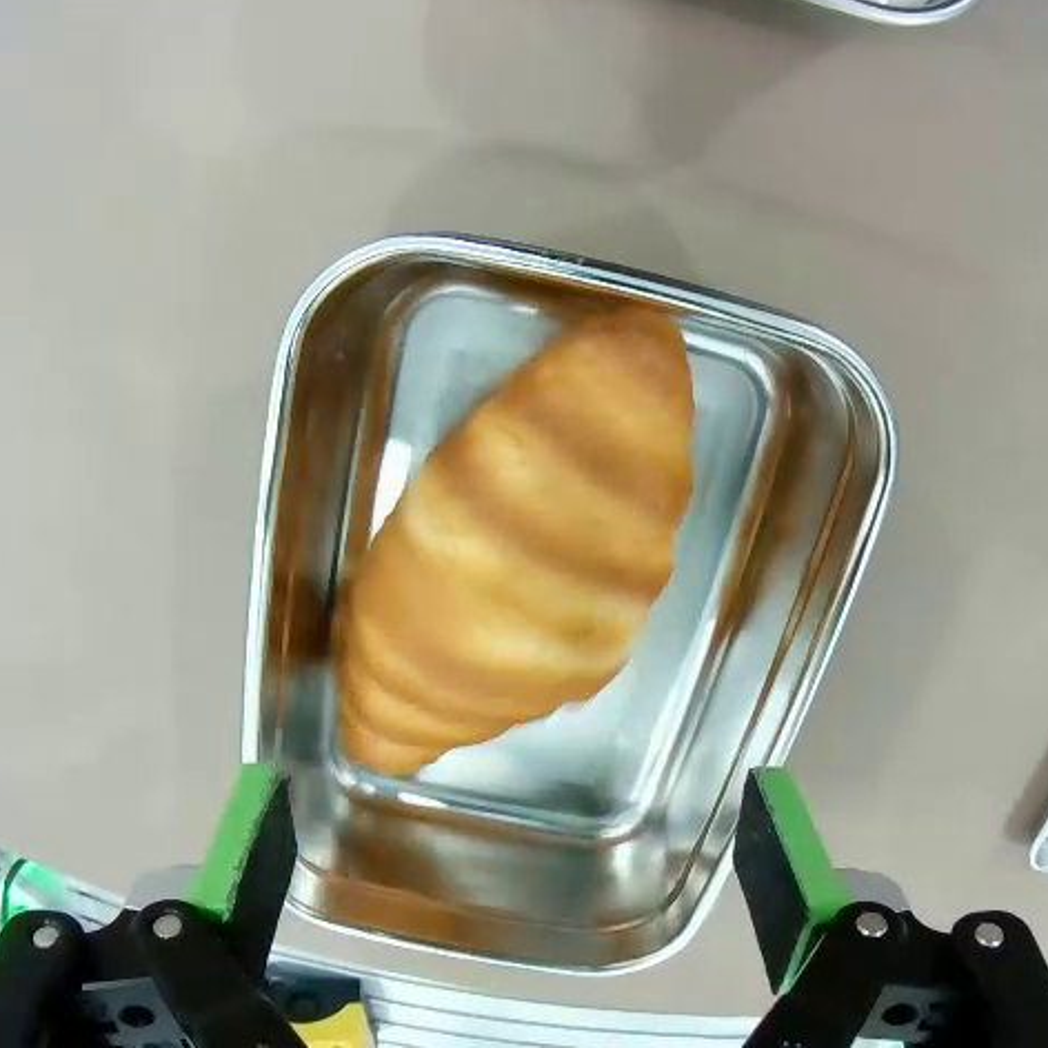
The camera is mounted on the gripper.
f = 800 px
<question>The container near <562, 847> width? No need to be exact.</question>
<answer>roughly 0.13 m</answer>
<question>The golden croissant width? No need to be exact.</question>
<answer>roughly 0.06 m</answer>
